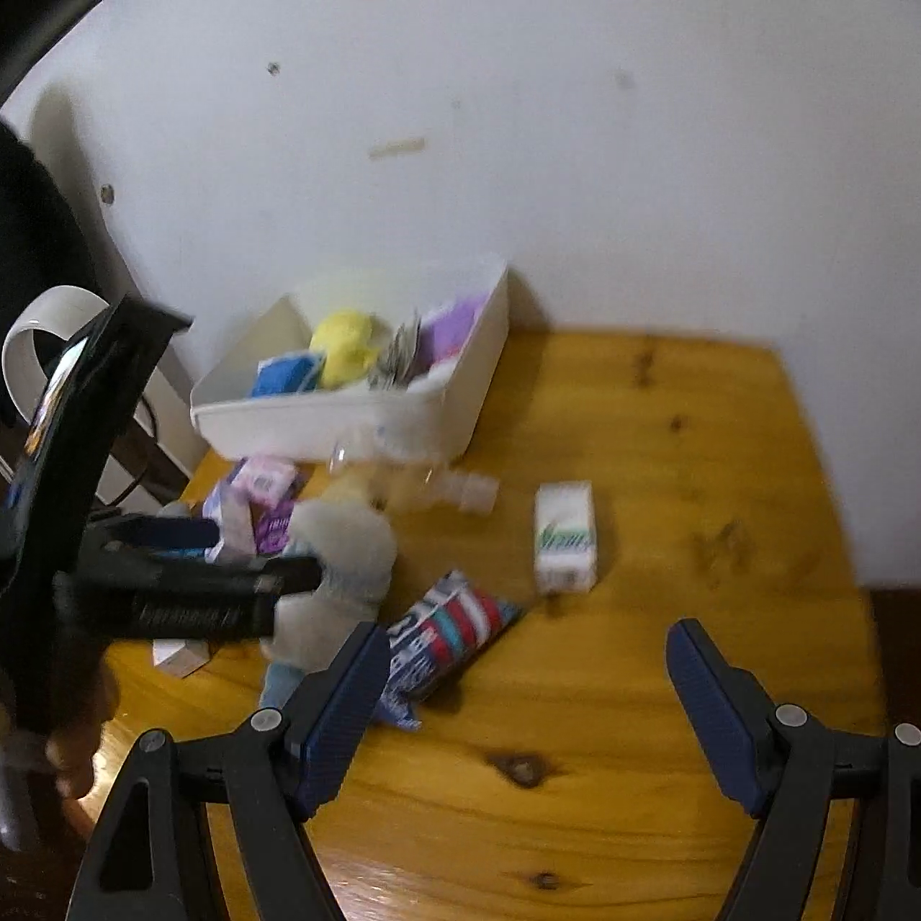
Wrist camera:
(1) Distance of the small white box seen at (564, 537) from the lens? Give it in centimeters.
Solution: 27.6 cm from the camera.
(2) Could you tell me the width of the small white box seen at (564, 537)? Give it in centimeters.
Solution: Roughly 3.9 cm.
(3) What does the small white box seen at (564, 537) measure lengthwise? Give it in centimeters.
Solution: Estimated 7.3 cm.
